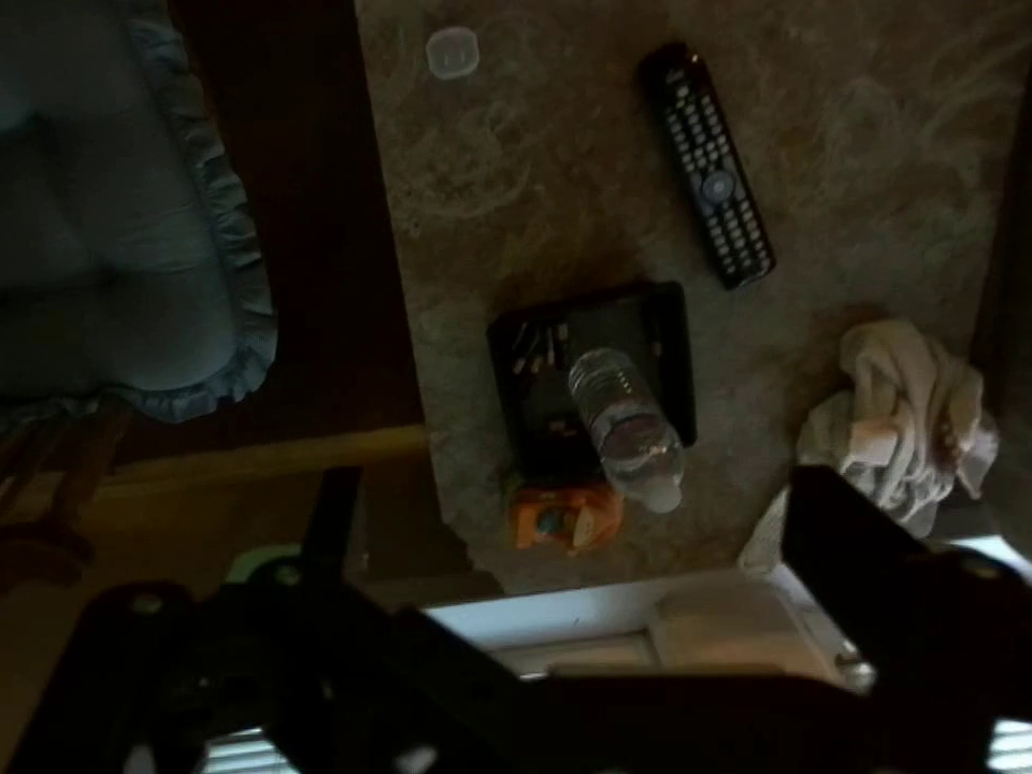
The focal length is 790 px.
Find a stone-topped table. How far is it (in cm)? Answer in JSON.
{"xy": [876, 151], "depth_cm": 66.2}
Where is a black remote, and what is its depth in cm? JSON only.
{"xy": [707, 167], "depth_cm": 63.7}
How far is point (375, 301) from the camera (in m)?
1.25
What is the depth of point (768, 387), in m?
0.77
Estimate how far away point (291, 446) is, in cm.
137.6
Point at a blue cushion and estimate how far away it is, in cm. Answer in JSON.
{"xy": [29, 214], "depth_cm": 78.4}
